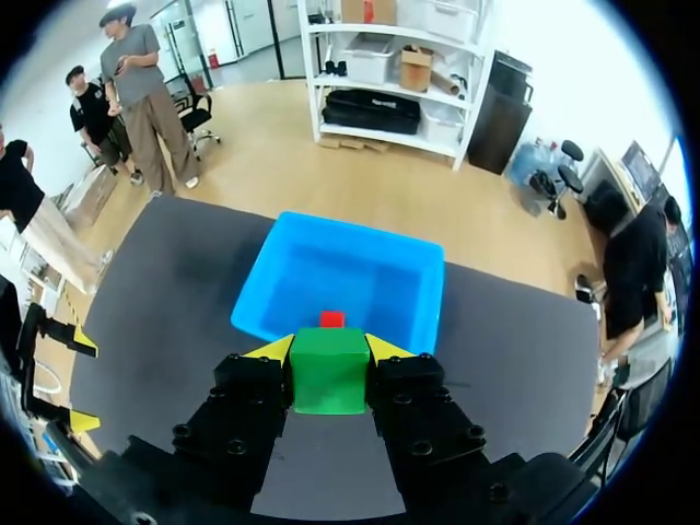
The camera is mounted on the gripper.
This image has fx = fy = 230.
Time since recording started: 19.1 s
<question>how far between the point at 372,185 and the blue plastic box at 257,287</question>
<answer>128.7 centimetres</answer>
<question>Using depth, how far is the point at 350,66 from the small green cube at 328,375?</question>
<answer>152.1 centimetres</answer>
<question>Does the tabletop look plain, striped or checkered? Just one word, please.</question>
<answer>Plain</answer>
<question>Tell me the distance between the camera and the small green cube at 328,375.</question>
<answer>9.0 centimetres</answer>
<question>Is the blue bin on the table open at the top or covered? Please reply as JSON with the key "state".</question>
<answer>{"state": "open"}</answer>
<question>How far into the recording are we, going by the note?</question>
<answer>19.1 seconds</answer>
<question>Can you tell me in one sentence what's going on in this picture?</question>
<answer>A gripper with yellow tips holds a green block near a blue bin with a red block in it, on a dark table in a room with several people and a white shelf.</answer>
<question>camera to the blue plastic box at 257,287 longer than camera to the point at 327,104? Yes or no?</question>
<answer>No</answer>
